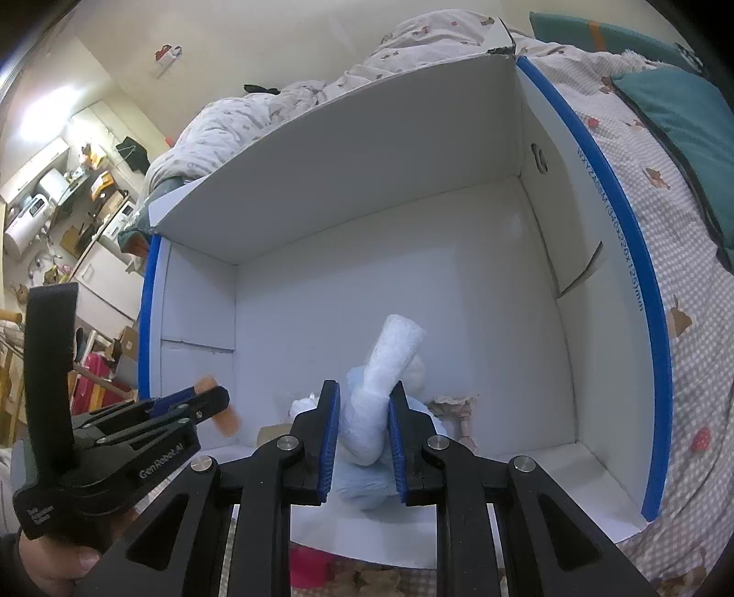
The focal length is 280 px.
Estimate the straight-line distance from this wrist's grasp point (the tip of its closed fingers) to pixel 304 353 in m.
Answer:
0.136

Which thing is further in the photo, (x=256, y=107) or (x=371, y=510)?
(x=256, y=107)

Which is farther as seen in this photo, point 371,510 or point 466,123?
point 466,123

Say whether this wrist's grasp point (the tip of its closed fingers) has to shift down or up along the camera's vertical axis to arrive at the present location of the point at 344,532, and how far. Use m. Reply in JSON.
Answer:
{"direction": "down", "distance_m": 0.063}

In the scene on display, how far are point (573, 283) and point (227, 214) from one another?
276 millimetres

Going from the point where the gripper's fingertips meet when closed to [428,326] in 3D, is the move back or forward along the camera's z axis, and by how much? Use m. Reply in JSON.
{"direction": "forward", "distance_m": 0.078}

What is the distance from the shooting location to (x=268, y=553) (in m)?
0.039

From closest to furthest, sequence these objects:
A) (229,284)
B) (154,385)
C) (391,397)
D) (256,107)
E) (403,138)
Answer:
(391,397)
(403,138)
(154,385)
(229,284)
(256,107)

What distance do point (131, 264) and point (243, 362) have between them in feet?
2.724

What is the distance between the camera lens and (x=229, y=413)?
0.626ft

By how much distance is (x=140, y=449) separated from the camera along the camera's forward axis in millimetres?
83

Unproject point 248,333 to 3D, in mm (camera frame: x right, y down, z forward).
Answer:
(-127, 17, 293)

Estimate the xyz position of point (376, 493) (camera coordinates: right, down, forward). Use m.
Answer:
(0.006, 0.081, 0.112)

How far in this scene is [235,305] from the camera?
31.2cm

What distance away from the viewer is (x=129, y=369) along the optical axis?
1.293m

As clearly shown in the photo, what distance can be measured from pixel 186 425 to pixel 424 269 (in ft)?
0.634

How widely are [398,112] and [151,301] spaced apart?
256 mm

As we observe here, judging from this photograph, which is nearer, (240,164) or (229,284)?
(240,164)

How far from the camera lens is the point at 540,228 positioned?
0.583ft

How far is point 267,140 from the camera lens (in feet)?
0.503

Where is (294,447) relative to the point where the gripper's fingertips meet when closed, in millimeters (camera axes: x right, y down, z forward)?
(-21, 1, -55)

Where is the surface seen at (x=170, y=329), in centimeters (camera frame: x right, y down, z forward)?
(-18.7, 1.0, 22.6)

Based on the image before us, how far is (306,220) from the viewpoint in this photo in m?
0.249

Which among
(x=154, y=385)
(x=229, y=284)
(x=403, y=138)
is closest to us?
(x=403, y=138)

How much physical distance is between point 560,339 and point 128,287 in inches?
116.32

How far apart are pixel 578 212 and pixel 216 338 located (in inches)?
12.95

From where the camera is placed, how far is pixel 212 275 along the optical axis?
0.286 meters
